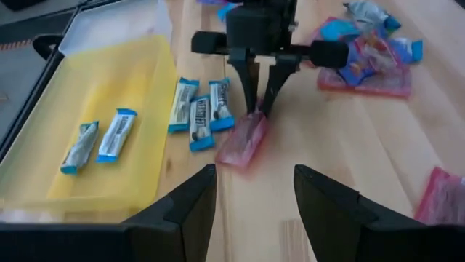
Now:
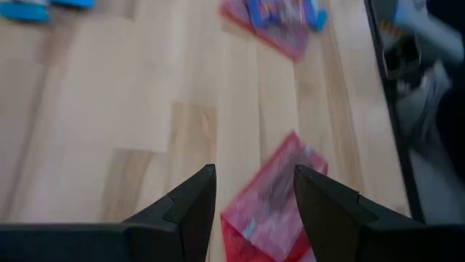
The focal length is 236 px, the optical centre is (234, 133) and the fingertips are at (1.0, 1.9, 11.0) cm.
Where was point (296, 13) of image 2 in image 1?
[387, 59]
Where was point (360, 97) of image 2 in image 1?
out of view
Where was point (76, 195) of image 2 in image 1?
out of view
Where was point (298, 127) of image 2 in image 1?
[441, 161]
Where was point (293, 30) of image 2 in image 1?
[391, 72]
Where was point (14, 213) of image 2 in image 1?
out of view
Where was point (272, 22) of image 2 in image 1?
[367, 75]
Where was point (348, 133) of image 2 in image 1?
out of view
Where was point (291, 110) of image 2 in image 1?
[424, 146]
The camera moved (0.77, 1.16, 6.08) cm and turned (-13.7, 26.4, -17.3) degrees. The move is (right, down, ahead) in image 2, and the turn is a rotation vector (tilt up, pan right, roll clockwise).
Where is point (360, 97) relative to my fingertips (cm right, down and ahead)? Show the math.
In image 1: out of view, so can't triangulate
Depth: about 29.9 cm
Right of the camera = (x - centre x) * depth / focal length = (360 - 234) * 29.9 / 236 = 16.0 cm
Down from the camera = (y - centre y) * depth / focal length = (97 - 133) * 29.9 / 236 = -4.6 cm
From the fingertips = (right, down, depth) - fingertips = (16.0, -4.6, 29.9) - (1.0, 1.9, 11.0) = (15.0, -6.5, 18.9) cm
Would closing now pinch that exact spot? no
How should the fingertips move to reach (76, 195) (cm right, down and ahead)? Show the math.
In image 1: out of view, so can't triangulate
Depth: about 17.0 cm
Right of the camera = (x - centre x) * depth / focal length = (76 - 234) * 17.0 / 236 = -11.4 cm
Down from the camera = (y - centre y) * depth / focal length = (195 - 133) * 17.0 / 236 = 4.5 cm
From the fingertips = (right, down, depth) - fingertips = (-11.4, 4.5, 17.0) - (1.0, 1.9, 11.0) = (-12.4, 2.6, 6.0) cm
Would closing now pinch that exact spot? no
